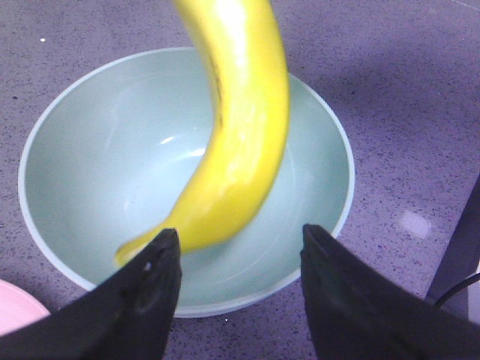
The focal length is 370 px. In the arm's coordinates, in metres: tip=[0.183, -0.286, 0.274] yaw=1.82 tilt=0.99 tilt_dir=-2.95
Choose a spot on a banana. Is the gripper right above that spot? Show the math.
Banana: at (235, 37)
Going straight down, the gripper lands at: (208, 357)
Offset right in the image ≈ -0.004 m
Offset up in the image ≈ 0.098 m
Image right, in the arm's axes = (cos(yaw), sin(yaw)) = (cos(1.82), sin(1.82)) = (-0.247, 0.969)
Image up, in the arm's axes = (-sin(yaw), cos(yaw)) = (-0.969, -0.247)
Move = offset right × image right + offset up × image up = -0.004 × (-0.247, 0.969) + 0.098 × (-0.969, -0.247) = (-0.094, -0.028) m
Goal = tip + move = (0.183, -0.286) + (-0.094, -0.028) = (0.089, -0.314) m
Length of the move = √((-0.094)² + (-0.028)²) = 0.098 m
Lined up (within 0.02 m)? 0.098 ≥ 0.02, so no
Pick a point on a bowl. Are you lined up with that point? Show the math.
Bowl: at (114, 149)
Going straight down, the gripper lands at: (208, 357)
Offset right in the image ≈ -0.083 m
Offset up in the image ≈ 0.136 m
Image right, in the arm's axes = (cos(yaw), sin(yaw)) = (cos(1.82), sin(1.82)) = (-0.247, 0.969)
Image up, in the arm's axes = (-sin(yaw), cos(yaw)) = (-0.969, -0.247)
Move = offset right × image right + offset up × image up = -0.083 × (-0.247, 0.969) + 0.136 × (-0.969, -0.247) = (-0.111, -0.114) m
Goal = tip + move = (0.183, -0.286) + (-0.111, -0.114) = (0.072, -0.400) m
Length of the move = √((-0.111)² + (-0.114)²) = 0.159 m
Lined up (within 0.02 m)? 0.159 ≥ 0.02, so no
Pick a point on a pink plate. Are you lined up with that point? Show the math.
Pink plate: at (20, 309)
Going straight down, the gripper lands at: (208, 357)
Offset right in the image ≈ -0.120 m
Offset up in the image ≈ 0.022 m
Image right, in the arm's axes = (cos(yaw), sin(yaw)) = (cos(1.82), sin(1.82)) = (-0.247, 0.969)
Image up, in the arm's axes = (-sin(yaw), cos(yaw)) = (-0.969, -0.247)
Move = offset right × image right + offset up × image up = -0.120 × (-0.247, 0.969) + 0.022 × (-0.969, -0.247) = (0.008, -0.122) m
Goal = tip + move = (0.183, -0.286) + (0.008, -0.122) = (0.191, -0.408) m
Length of the move = √(0.008² + (-0.122)²) = 0.122 m
Lined up (within 0.02 m)? 0.122 ≥ 0.02, so no
